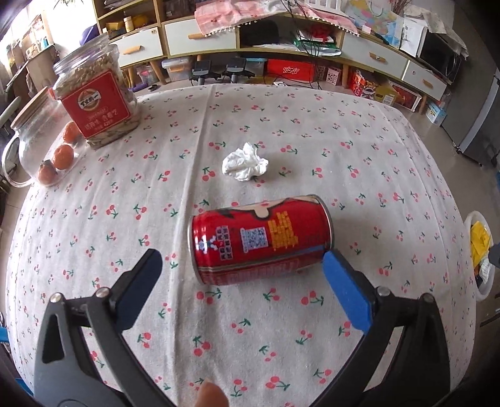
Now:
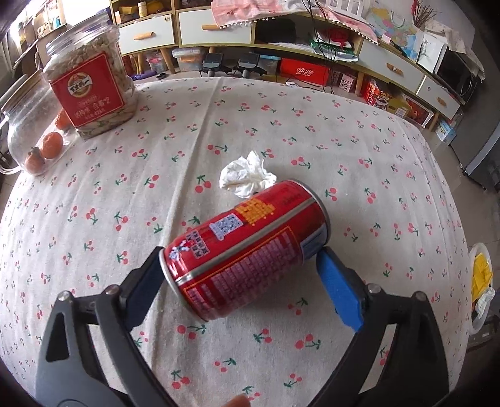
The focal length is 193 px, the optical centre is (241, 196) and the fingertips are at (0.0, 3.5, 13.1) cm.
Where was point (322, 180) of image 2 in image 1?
[309, 162]
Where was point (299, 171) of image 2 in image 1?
[288, 156]
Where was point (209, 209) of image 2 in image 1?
[216, 193]
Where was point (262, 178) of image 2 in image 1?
[257, 164]
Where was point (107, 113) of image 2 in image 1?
[115, 123]
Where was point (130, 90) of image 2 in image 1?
[133, 102]
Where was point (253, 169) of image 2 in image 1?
[248, 157]
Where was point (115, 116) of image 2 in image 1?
[122, 126]
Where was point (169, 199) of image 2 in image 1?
[181, 188]
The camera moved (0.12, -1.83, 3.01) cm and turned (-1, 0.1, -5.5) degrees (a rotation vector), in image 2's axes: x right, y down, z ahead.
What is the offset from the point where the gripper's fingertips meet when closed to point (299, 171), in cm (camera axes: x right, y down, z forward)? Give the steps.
In image 1: (288, 156)
Lens distortion: small
Without the rotation = (288, 156) rotated by (1, -0.1, 5.5) degrees = (292, 157)
Parallax in y = 157 − 171 = -14 px
Pixels from centre = 157 − 196 = -39 px
Depth = (focal length × move down − pixels from centre × move ahead) ÷ parallax = (193 × (-1.83) − (-39) × 3.01) ÷ (-14) = (-353.19 − (-117.39)) ÷ (-14) = -235.8 ÷ (-14) = 16.8 cm
Right of the camera ≈ 5.2 cm
Down from the camera ≈ -2.3 cm
Offset = (right, down, depth) − fingertips = (5.2, -2.3, 16.8) − (0.0, 3.5, 13.1) = (5.2, -5.8, 3.7) cm
Is that point where the fingertips would close? no
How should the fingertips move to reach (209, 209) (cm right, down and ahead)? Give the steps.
In image 1: (216, 193)
Lens distortion: small
Without the rotation = (216, 193) rotated by (1, -0.1, 5.5) degrees = (216, 187)
Parallax in y = 187 − 209 = -22 px
Pixels from centre = 187 − 196 = -9 px
Depth = (focal length × move down − pixels from centre × move ahead) ÷ parallax = (193 × (-1.83) − (-9) × 3.01) ÷ (-22) = (-353.19 − (-27.09)) ÷ (-22) = -326.1 ÷ (-22) = 14.8 cm
Right of the camera = (x − centre x) × depth ÷ focal length = (209 − 241) × 14.8 ÷ 193 = -2.5 cm
Down from the camera = (y − centre y) × depth ÷ focal length = (209 − 196) × 14.8 ÷ 193 = 1.0 cm
Offset = (right, down, depth) − fingertips = (-2.5, 1.0, 14.8) − (0.0, 3.5, 13.1) = (-2.5, -2.5, 1.7) cm
Is that point where the fingertips would close? no
